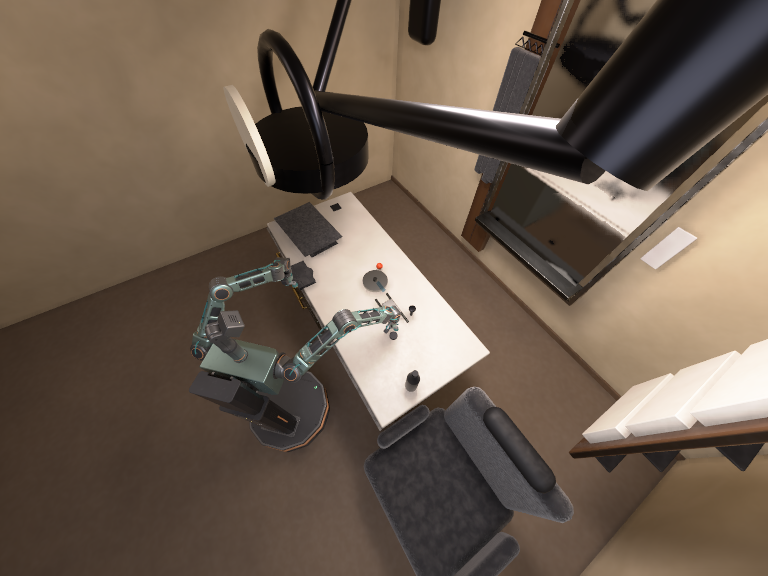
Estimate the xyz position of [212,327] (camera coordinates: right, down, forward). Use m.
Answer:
(-0.676, 0.156, 1.116)

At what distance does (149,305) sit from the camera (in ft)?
9.253

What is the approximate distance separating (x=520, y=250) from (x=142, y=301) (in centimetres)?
357.3

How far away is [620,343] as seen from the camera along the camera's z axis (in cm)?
214.5

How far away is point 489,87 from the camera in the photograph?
2135mm

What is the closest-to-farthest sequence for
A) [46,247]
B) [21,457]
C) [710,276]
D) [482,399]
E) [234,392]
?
1. [234,392]
2. [482,399]
3. [710,276]
4. [21,457]
5. [46,247]

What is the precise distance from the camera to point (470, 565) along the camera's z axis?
137.8cm

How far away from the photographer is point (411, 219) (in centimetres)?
355.0

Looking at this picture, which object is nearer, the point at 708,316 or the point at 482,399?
the point at 482,399

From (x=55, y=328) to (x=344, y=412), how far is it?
2871 mm

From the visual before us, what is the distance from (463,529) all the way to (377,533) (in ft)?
2.255

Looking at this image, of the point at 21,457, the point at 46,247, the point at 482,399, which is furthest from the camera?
the point at 46,247

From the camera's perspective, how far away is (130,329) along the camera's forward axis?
2.675 metres

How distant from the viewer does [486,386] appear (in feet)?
7.981

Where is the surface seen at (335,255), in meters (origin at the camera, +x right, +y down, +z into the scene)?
(-0.373, -0.250, 2.176)

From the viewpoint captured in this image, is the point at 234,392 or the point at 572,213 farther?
the point at 572,213

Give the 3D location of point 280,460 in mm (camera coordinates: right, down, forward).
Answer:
(-772, 1287, 2113)

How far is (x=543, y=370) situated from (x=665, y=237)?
1386mm

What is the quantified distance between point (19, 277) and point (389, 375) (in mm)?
3332

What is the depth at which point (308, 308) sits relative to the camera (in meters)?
2.566

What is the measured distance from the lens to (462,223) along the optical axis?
3.108m

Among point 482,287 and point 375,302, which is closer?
point 375,302

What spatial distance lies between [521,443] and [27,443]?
346.0 cm
